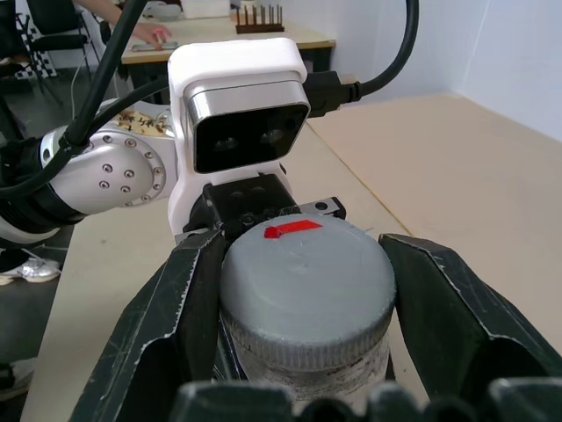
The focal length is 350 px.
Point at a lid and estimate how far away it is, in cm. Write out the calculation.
Position in the image: (307, 294)
Endpoints: (220, 292), (394, 292)
Size in the image = 394 - 220 = 174 px
True size ~ 4.4 cm
Distance = focal length * true size / size in the image = 350 * 4.4 / 174 = 8.9 cm
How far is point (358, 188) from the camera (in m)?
0.50
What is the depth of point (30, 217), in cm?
21.9
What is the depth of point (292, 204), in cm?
15.7
